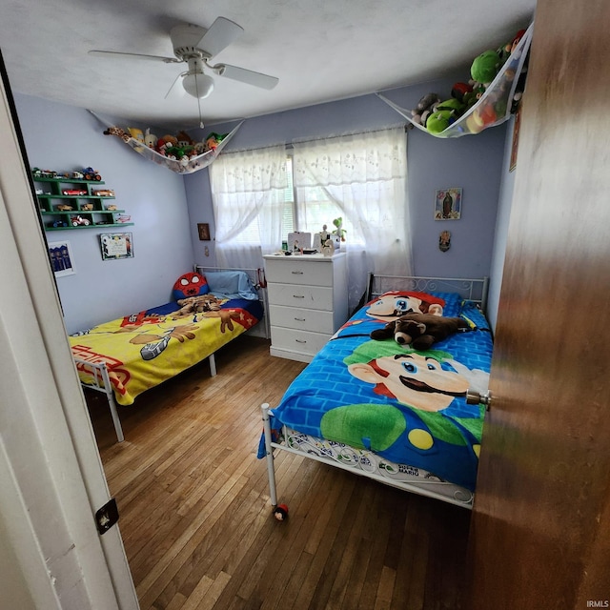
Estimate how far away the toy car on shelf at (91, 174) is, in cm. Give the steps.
Edges: (81, 172), (101, 175)
Real size: about 19.4 cm
Apparent size = sqrt((101 - 81)^2 + (175 - 172)^2) = 20 px
Focal length: about 310 px
Depth = focal length * real size / apparent size = 310 * 19.4 / 20 = 300.7 cm
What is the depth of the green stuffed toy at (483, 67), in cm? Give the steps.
Edges: (486, 50), (486, 85)
Real size: about 21.3 cm
Apparent size = 85 - 50 = 35 px
Depth = focal length * real size / apparent size = 310 * 21.3 / 35 = 188.7 cm
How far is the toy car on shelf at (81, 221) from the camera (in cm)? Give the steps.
Edges: (70, 221), (90, 220)
Real size: about 18.5 cm
Apparent size = sqrt((90 - 70)^2 + (221 - 220)^2) = 20 px
Depth = focal length * real size / apparent size = 310 * 18.5 / 20 = 286.8 cm
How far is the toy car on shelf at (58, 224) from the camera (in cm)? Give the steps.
Edges: (46, 225), (66, 222)
Real size: about 17.9 cm
Apparent size = sqrt((66 - 46)^2 + (225 - 222)^2) = 20 px
Depth = focal length * real size / apparent size = 310 * 17.9 / 20 = 277.4 cm
